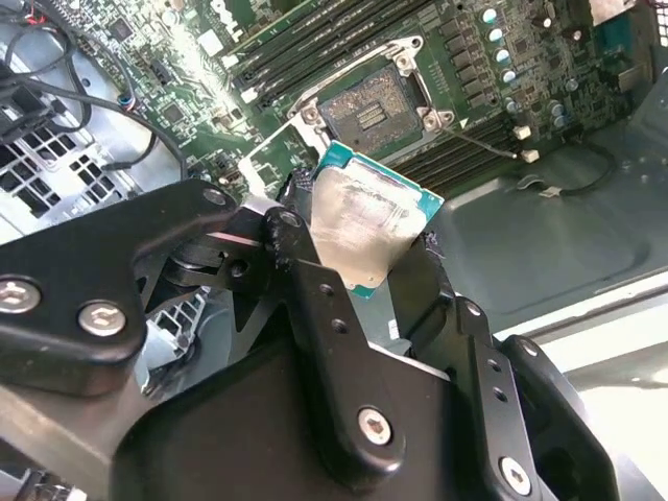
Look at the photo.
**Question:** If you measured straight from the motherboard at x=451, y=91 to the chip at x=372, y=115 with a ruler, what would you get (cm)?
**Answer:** about 5.6 centimeters

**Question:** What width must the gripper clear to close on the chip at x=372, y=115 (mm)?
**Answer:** about 57 millimeters

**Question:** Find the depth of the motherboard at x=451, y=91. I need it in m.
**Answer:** about 0.283 meters

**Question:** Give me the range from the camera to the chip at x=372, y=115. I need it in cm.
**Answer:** about 29.0 centimeters

